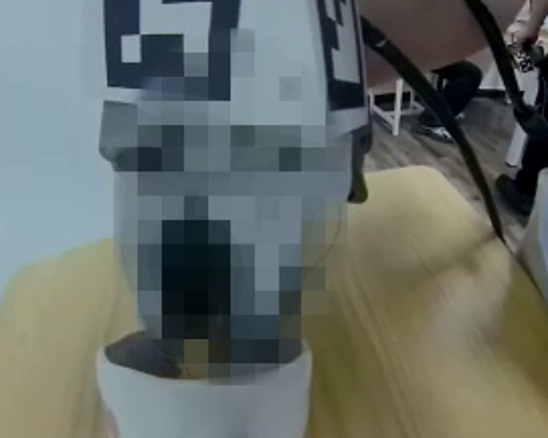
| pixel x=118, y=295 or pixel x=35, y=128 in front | Pixel x=118, y=295 |
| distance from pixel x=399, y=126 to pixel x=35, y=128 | 82 inches |
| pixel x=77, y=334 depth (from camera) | 10 inches |
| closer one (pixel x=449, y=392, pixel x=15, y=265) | Pixel x=449, y=392 |
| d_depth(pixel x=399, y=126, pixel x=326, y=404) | 76 inches |
